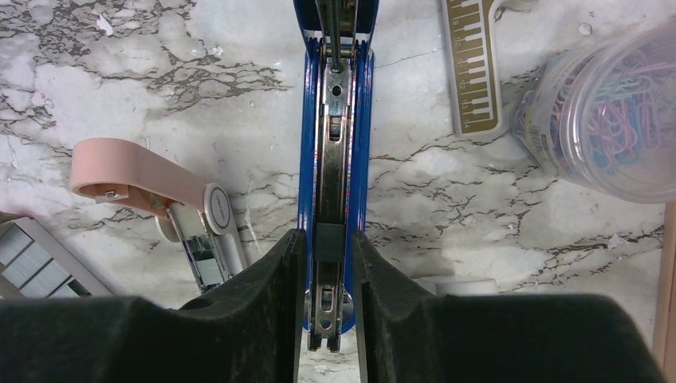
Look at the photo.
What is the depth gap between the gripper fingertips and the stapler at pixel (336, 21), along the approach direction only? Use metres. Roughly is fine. 0.04 m
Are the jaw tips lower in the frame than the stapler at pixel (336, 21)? yes
